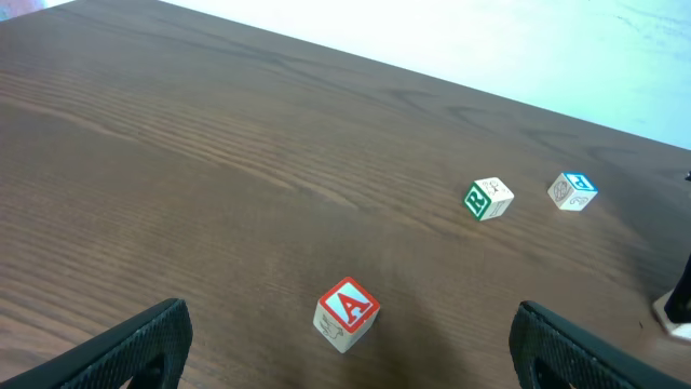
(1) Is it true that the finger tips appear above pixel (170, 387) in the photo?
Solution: yes
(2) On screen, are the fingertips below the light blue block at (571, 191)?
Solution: yes
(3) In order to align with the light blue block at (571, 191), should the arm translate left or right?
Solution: right
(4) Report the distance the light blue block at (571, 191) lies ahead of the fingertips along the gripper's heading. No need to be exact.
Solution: 26 cm
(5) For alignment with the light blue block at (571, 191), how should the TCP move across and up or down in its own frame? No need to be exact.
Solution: right: 23 cm; down: 9 cm
